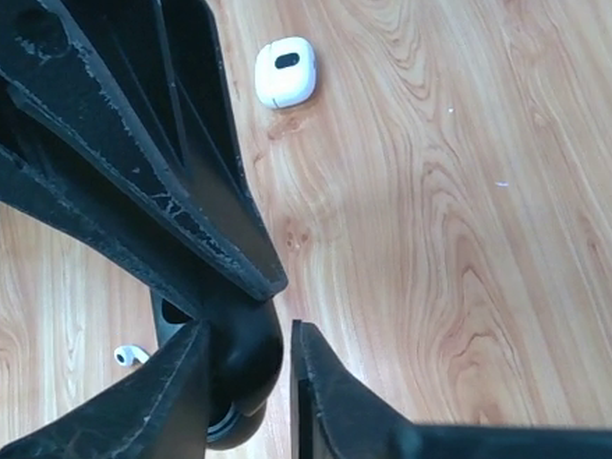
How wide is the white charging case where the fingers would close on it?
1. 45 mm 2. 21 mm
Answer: 1. 45 mm
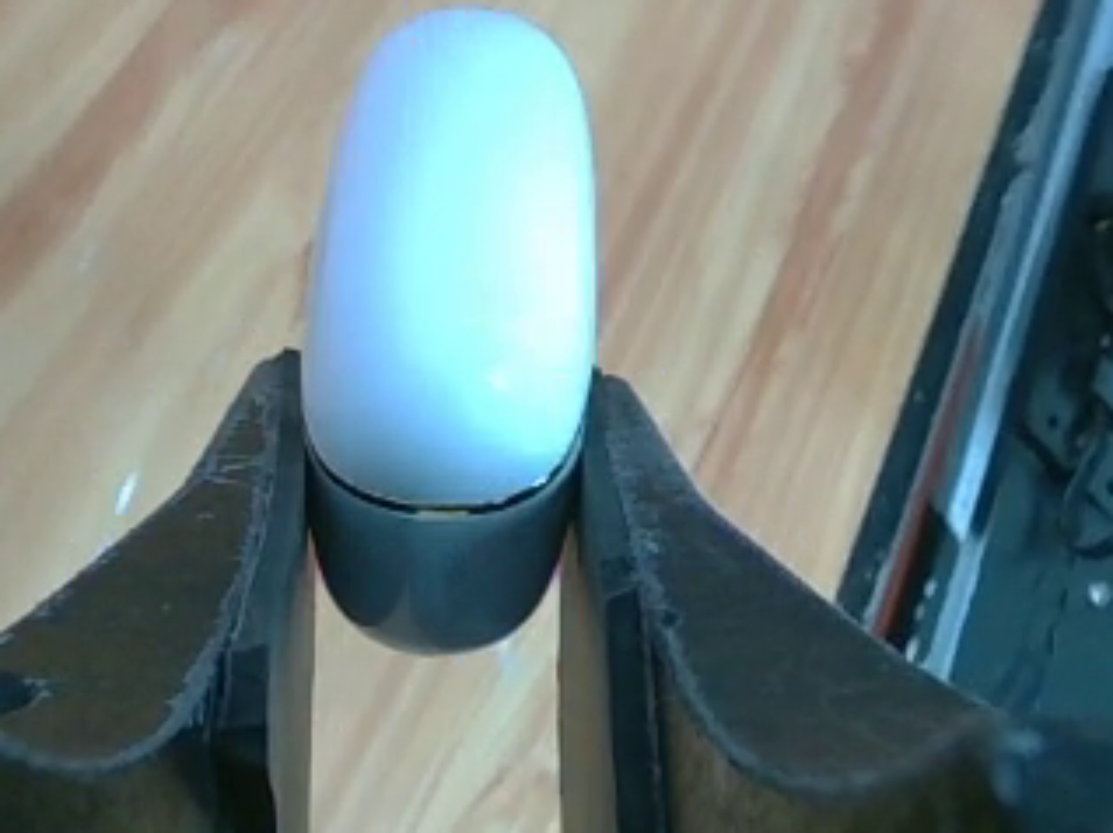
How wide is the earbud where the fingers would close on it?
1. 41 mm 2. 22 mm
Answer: 2. 22 mm
